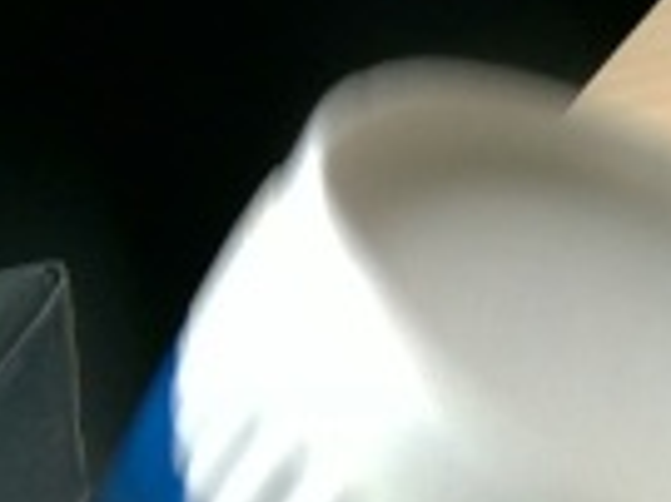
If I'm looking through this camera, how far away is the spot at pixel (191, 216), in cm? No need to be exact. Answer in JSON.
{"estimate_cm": 127}
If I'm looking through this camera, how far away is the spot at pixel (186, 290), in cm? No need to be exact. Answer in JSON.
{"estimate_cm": 127}
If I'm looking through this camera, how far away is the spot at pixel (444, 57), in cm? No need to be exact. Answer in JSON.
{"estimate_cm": 139}
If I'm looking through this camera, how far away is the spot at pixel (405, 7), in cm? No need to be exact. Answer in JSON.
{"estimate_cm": 138}
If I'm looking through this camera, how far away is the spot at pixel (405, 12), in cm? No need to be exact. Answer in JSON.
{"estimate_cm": 138}
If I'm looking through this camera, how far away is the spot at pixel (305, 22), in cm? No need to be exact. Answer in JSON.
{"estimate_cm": 133}
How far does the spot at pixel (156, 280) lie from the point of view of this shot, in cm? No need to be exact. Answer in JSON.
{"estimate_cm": 126}
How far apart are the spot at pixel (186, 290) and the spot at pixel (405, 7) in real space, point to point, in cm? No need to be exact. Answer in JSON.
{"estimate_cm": 45}
